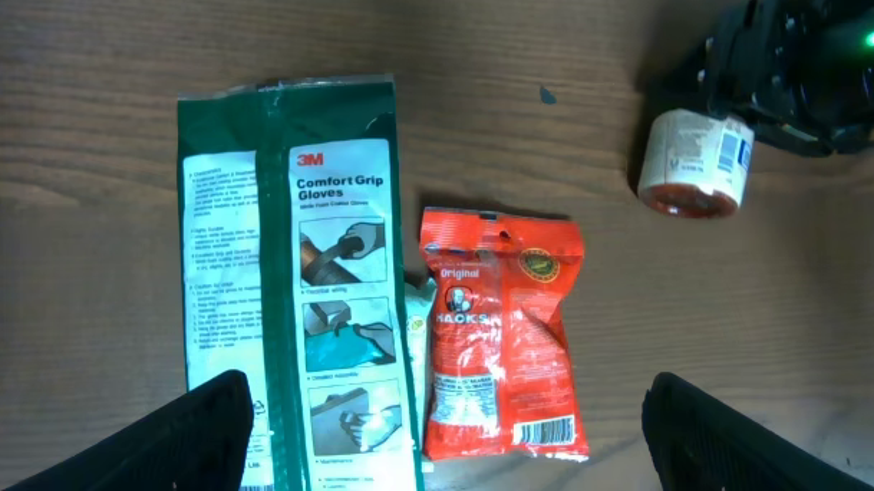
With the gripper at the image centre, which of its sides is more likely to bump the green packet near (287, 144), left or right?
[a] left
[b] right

a

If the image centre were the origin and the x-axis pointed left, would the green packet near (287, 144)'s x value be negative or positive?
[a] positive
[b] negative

a

